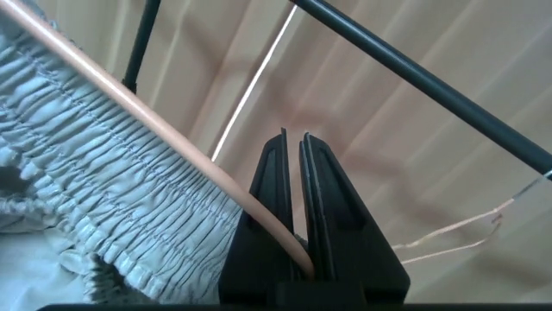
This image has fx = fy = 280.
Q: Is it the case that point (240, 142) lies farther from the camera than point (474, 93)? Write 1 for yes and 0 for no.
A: 1
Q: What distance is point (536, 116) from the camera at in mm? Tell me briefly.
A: 481 mm or so.
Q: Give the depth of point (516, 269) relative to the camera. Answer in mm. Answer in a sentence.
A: That's 622 mm.
